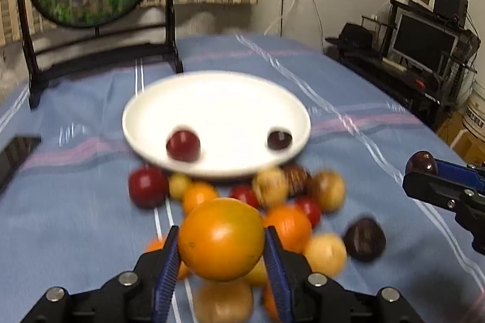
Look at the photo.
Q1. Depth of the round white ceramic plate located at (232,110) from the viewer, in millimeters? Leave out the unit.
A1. 382

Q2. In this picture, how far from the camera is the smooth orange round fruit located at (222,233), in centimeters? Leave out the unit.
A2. 9.5

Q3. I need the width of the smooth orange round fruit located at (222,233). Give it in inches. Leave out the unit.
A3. 1.4

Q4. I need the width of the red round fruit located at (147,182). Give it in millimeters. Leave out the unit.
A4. 39

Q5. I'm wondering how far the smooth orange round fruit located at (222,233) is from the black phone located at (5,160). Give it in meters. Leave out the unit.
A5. 0.379

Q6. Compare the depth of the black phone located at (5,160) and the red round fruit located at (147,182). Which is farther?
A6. black phone

